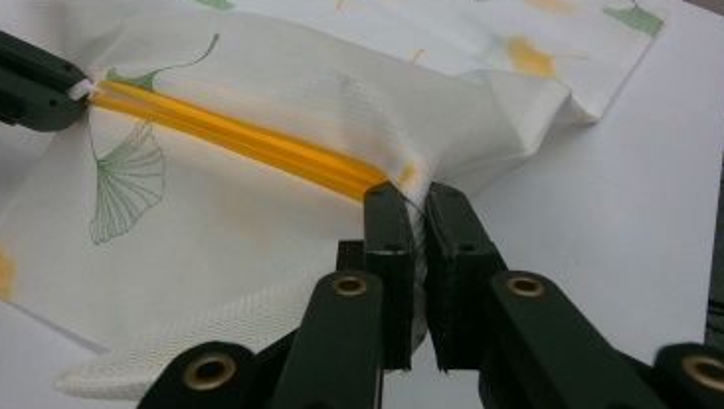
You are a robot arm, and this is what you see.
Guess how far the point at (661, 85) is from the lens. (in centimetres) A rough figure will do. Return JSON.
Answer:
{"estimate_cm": 28}
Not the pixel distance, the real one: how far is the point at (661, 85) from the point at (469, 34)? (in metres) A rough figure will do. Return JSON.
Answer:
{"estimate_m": 0.13}
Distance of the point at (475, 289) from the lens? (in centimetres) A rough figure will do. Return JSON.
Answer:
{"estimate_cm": 8}
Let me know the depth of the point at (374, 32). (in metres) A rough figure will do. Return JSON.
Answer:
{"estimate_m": 0.29}
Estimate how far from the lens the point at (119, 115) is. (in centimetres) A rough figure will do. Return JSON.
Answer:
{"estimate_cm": 16}
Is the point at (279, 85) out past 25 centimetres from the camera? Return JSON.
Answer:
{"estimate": false}
